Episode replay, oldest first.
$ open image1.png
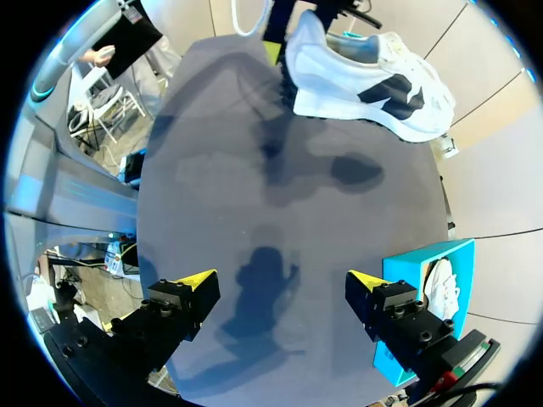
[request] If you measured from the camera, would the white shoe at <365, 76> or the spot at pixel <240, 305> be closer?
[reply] The white shoe at <365, 76> sits closer.
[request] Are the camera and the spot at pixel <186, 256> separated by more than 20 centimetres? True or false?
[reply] True
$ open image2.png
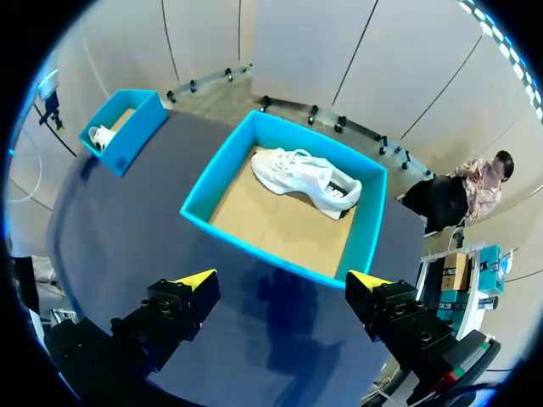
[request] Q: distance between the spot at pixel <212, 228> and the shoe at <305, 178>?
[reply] Roughly 21.9 centimetres.
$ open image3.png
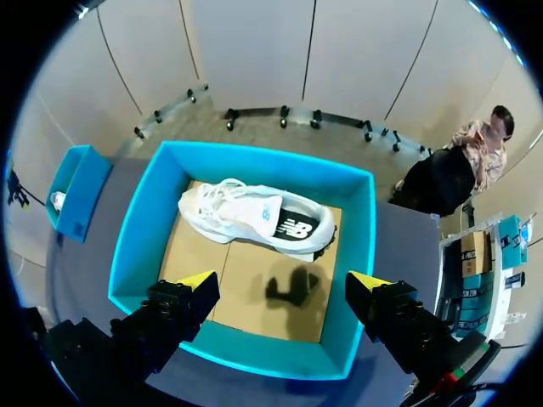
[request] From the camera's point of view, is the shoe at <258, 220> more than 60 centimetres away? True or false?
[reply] False
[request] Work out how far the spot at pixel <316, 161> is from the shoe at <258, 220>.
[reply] Approximately 11.9 centimetres.
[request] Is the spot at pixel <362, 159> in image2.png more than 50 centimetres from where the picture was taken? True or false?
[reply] False
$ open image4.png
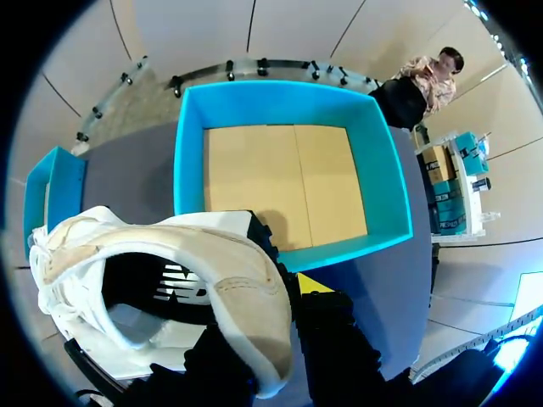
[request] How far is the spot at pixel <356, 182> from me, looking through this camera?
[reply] 40.8 centimetres.
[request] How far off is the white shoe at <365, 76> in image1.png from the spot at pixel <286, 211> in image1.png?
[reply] It comes to 31.3 centimetres.
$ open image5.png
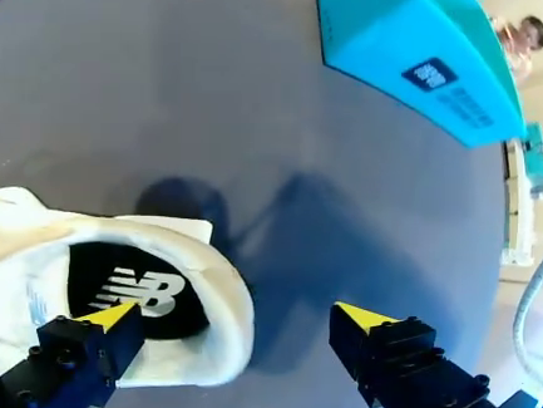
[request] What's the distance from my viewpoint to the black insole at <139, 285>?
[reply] About 14.3 centimetres from the camera.
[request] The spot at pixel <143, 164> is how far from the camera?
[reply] The camera is 18.0 centimetres from the spot at pixel <143, 164>.
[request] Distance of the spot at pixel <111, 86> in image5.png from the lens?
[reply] Depth: 16.9 centimetres.
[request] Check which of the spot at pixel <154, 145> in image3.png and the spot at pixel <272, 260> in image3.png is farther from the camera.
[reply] Looks like the spot at pixel <154, 145> in image3.png.
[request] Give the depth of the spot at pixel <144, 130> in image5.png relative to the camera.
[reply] Roughly 18.1 centimetres from the viewpoint.
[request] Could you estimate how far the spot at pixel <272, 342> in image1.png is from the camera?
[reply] Maybe 34.4 centimetres.
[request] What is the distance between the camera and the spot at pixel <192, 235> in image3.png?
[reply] 34.7 centimetres or so.
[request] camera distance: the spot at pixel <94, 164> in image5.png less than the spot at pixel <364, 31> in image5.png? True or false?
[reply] True
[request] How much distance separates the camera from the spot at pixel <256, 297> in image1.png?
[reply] About 36.2 centimetres from the camera.
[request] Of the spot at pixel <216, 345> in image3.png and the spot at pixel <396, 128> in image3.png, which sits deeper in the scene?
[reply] I think the spot at pixel <396, 128> in image3.png.
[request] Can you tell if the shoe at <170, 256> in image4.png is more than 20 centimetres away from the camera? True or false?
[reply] False
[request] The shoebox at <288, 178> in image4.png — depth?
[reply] 37.1 centimetres.
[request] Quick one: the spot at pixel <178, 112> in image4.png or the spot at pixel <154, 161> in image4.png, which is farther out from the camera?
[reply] The spot at pixel <178, 112> in image4.png lies farther out.
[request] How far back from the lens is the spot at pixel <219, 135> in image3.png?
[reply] 151.5 centimetres from the camera.
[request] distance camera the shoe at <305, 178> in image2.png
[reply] It's about 38.4 centimetres away.
